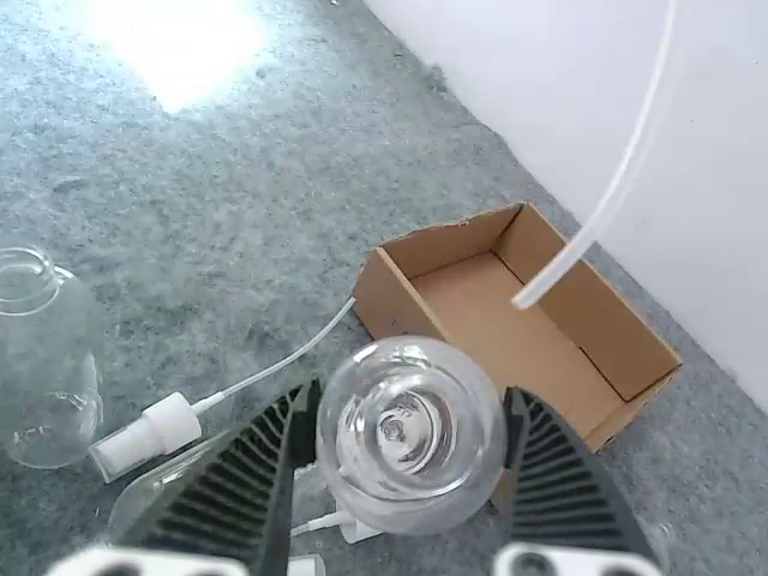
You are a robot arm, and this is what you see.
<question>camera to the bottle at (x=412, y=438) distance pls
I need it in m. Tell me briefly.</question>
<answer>Seen from the camera, the bottle at (x=412, y=438) lies at a depth of 0.12 m.</answer>
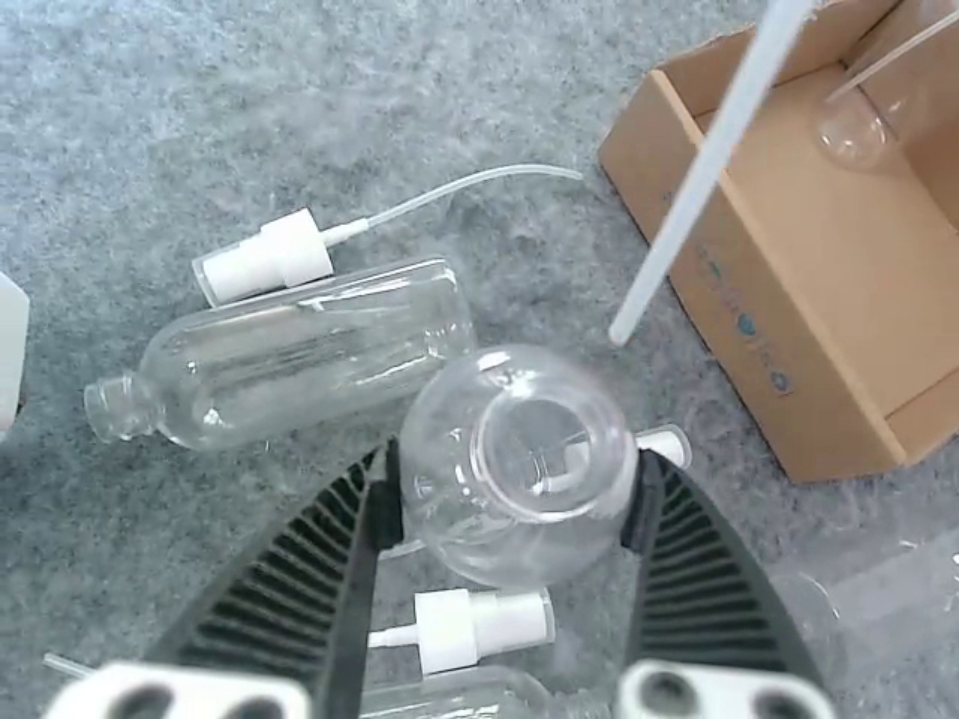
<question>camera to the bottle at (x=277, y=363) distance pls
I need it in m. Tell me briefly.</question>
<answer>Seen from the camera, the bottle at (x=277, y=363) lies at a depth of 0.22 m.</answer>
